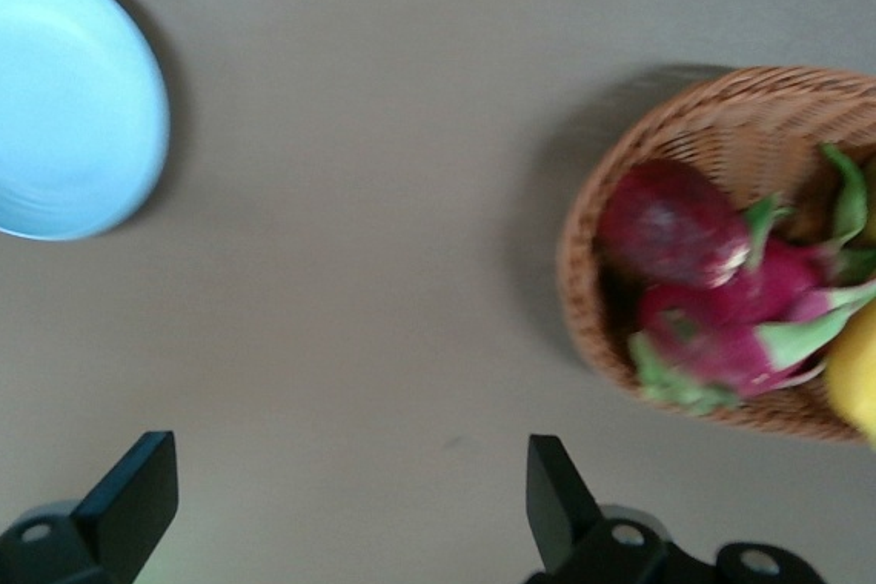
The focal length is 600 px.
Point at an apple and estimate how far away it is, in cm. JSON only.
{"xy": [673, 223], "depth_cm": 33.3}
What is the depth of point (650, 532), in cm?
10.4
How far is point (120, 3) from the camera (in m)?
0.41
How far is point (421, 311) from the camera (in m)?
0.47
